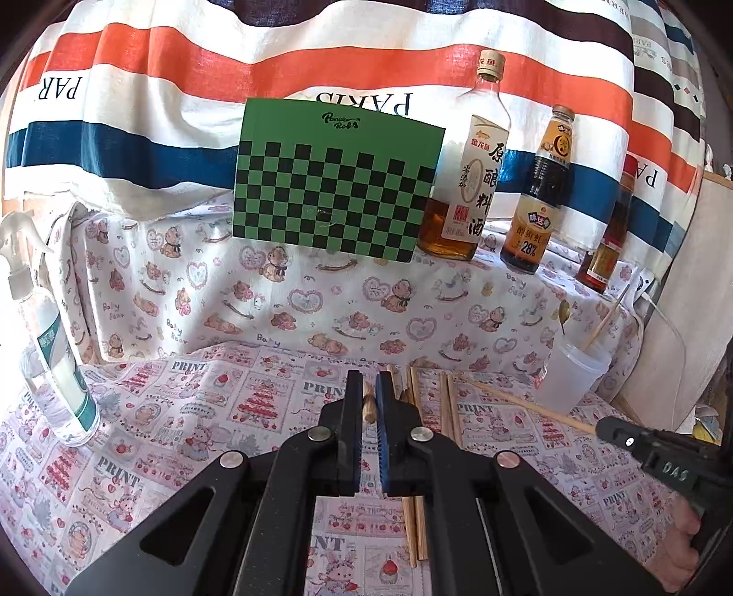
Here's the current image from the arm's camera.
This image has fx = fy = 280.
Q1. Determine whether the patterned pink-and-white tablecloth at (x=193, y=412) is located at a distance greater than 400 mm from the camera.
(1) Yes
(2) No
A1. (2)

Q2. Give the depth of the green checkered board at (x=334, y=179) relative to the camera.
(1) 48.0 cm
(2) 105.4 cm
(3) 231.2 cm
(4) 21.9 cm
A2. (4)

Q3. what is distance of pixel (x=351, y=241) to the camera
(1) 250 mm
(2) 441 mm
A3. (1)

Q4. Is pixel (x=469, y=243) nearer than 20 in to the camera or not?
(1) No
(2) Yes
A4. (2)

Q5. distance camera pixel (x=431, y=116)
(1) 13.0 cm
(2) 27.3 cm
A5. (2)

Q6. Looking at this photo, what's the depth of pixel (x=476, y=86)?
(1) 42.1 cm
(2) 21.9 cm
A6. (2)

